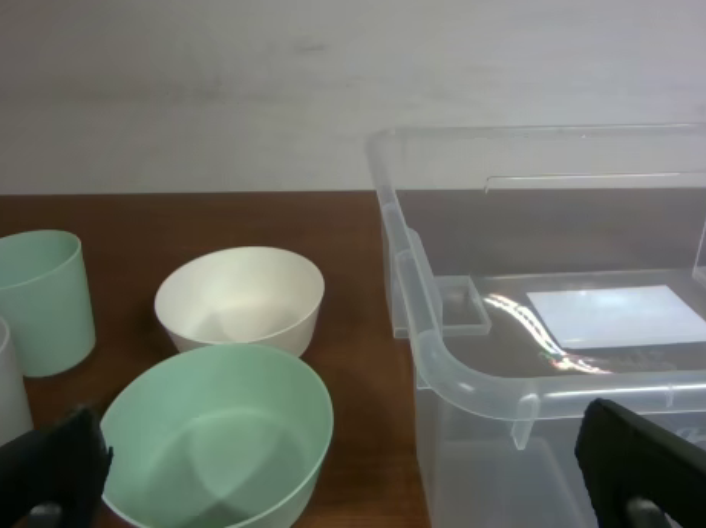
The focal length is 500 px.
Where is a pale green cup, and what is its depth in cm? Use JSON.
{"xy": [45, 311], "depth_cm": 31.7}
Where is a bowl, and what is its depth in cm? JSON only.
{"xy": [242, 297], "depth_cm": 40.4}
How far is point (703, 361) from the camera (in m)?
0.347
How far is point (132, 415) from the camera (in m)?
0.269
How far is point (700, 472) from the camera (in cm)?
6.5
